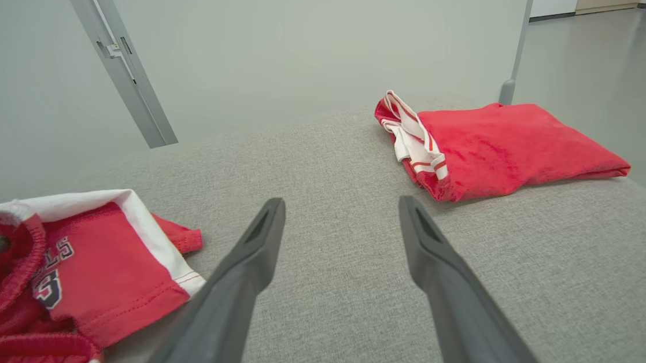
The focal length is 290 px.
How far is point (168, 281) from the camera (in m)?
0.180
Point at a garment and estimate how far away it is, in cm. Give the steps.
Position in the image: (484, 151)
Edge pixels: (393, 143), (630, 166)
Size in pixels = sqrt((630 - 393)**2 + (166 - 143)**2) = 238 px
True size ~ 22.0 cm
Distance from the camera = focal length * true size / size in pixels = 290 * 22.0 / 238 = 26.8 cm
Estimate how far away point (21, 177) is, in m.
0.688
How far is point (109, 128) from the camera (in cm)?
67.9
